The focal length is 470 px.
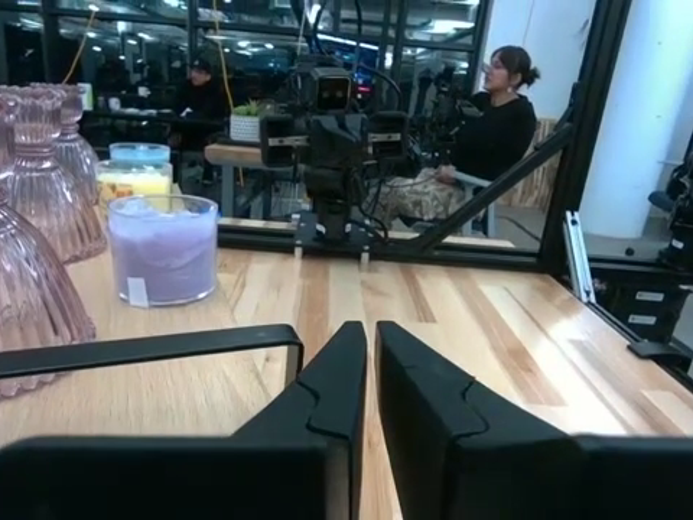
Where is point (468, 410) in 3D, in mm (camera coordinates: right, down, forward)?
(17, 21, 65)

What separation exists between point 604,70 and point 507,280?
1.141 ft

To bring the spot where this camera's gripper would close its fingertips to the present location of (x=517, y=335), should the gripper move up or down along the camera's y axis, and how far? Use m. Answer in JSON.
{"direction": "down", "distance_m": 0.076}

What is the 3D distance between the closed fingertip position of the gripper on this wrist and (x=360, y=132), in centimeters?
52.7

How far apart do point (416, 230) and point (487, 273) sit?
5.75 inches

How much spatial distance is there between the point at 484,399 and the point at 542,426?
0.010m

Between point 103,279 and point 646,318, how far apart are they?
886 millimetres

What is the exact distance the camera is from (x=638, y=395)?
49.3 centimetres

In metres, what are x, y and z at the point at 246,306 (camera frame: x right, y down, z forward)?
(-0.126, 0.059, 0.582)

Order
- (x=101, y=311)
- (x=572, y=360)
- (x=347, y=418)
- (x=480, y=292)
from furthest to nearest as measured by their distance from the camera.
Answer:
(x=480, y=292)
(x=572, y=360)
(x=101, y=311)
(x=347, y=418)

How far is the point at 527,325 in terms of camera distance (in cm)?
63.0

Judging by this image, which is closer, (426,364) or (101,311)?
(426,364)

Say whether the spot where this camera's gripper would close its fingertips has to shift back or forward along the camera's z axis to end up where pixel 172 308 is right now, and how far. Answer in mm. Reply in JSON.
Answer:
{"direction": "forward", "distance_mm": 115}

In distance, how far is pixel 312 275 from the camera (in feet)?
2.358

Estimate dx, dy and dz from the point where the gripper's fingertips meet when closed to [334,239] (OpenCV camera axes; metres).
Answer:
(-0.027, -0.055, 0.675)

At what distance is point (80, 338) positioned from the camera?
183mm

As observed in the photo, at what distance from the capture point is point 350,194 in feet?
2.361

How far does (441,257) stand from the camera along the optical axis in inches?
32.70

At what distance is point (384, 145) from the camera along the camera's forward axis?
0.621m

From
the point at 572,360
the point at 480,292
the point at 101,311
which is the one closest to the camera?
the point at 101,311

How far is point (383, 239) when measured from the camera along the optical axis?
80.4 centimetres

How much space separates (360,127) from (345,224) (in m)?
0.208

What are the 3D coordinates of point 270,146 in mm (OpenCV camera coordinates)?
(-94, -140, 576)

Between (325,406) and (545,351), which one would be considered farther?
(545,351)

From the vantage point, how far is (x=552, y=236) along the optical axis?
2.655 ft

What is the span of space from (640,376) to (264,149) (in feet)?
1.670

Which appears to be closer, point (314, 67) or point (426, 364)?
point (426, 364)
